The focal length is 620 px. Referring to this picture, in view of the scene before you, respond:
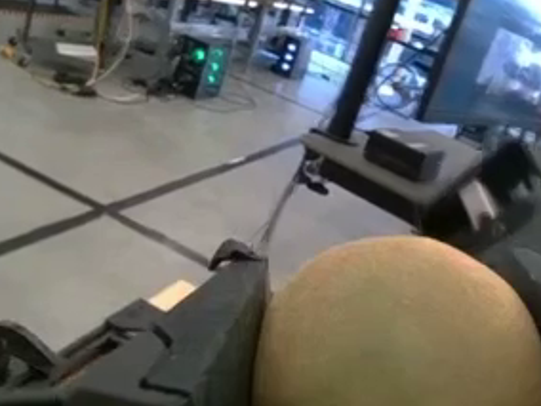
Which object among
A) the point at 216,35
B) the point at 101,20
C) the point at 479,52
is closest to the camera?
the point at 479,52

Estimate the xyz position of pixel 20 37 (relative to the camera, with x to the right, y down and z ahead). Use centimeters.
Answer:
(-184.1, -123.0, 468.0)

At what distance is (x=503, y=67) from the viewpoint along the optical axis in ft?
3.37

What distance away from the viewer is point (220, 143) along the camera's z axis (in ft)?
13.70

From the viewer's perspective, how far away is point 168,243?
8.953ft

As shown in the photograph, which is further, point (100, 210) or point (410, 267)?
point (100, 210)

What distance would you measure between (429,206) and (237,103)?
5088 mm

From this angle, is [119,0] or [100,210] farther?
[119,0]

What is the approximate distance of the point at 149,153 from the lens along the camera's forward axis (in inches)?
141.87

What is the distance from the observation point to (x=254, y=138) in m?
4.50

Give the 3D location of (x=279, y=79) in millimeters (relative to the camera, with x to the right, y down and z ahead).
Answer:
(94, -1250, 6186)

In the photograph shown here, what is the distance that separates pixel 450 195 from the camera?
0.23 meters

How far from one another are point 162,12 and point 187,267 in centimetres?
297.8

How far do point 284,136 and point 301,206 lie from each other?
1400mm

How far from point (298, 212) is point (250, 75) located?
121.82 inches

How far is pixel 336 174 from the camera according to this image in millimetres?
1073

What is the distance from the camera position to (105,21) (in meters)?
4.63

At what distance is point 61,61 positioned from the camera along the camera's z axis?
449.4cm

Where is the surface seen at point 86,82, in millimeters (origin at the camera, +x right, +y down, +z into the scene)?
(-1264, -837, 4373)

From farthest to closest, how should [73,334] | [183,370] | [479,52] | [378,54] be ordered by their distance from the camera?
[73,334] > [378,54] > [479,52] > [183,370]

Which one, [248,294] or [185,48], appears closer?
[248,294]

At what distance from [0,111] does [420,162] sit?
3044mm

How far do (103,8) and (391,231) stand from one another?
270.2 centimetres
